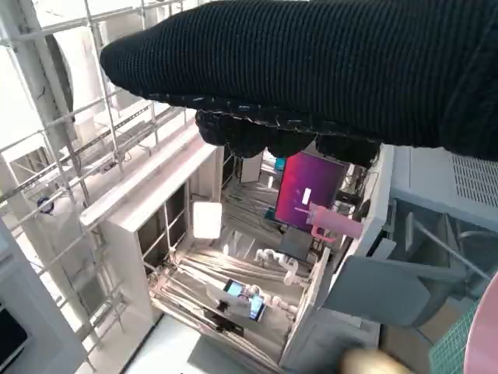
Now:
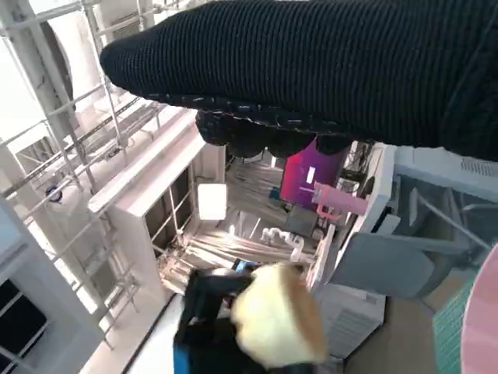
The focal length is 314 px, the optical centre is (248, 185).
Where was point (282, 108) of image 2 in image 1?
on the gripper
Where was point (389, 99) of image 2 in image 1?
on the gripper
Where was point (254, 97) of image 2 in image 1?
on the gripper
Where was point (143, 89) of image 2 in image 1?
on the gripper
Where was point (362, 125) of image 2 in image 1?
on the gripper
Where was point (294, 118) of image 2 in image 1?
on the gripper
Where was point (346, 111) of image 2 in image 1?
on the gripper
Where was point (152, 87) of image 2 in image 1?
on the gripper
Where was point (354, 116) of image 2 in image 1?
on the gripper
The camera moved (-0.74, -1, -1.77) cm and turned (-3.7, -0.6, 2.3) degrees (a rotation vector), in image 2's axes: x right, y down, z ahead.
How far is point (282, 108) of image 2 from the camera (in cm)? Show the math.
Same point in image 1: it moves with the camera, so can't triangulate
Depth by eye ≈ 6.6 cm
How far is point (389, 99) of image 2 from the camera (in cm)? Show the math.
Same point in image 1: it moves with the camera, so can't triangulate
Depth by eye ≈ 5.8 cm
